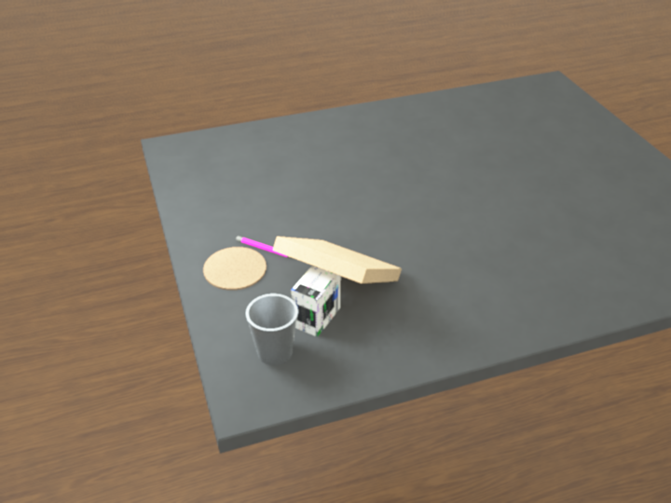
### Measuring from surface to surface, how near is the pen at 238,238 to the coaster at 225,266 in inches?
0.4 inches

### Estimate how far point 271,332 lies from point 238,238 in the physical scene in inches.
11.6 inches

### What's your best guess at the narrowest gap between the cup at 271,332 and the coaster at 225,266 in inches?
4.5 inches

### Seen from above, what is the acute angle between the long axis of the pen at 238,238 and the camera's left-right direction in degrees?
26°

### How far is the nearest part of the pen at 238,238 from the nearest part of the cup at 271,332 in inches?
6.8 inches

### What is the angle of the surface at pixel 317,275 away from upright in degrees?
90°

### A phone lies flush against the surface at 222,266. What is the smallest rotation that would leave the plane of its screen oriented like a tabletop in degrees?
0°

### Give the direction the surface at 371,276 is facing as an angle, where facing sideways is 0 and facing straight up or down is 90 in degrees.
0°

